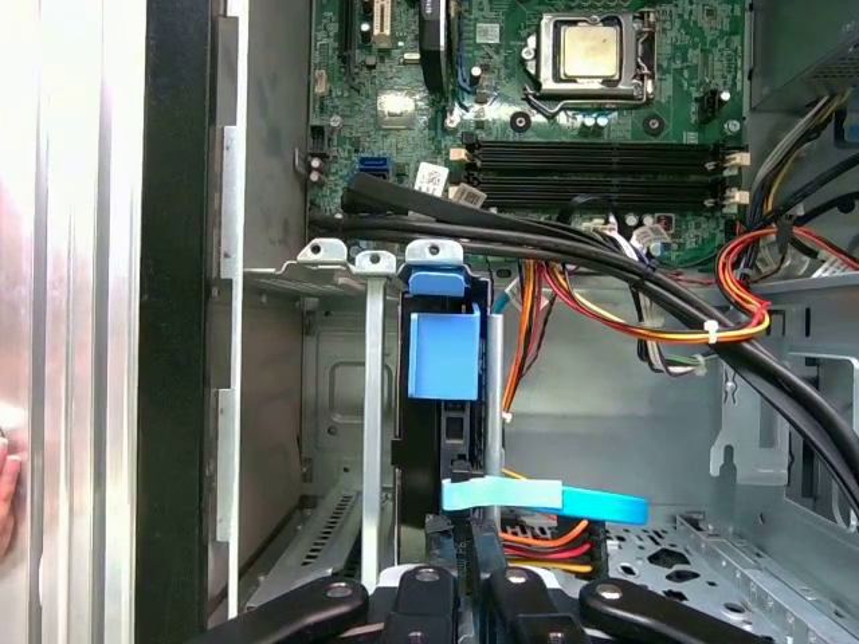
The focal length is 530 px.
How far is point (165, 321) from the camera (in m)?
0.146
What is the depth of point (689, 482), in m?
0.311
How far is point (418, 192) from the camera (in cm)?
23.2
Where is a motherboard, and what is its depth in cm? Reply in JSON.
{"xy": [585, 110], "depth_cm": 29.8}
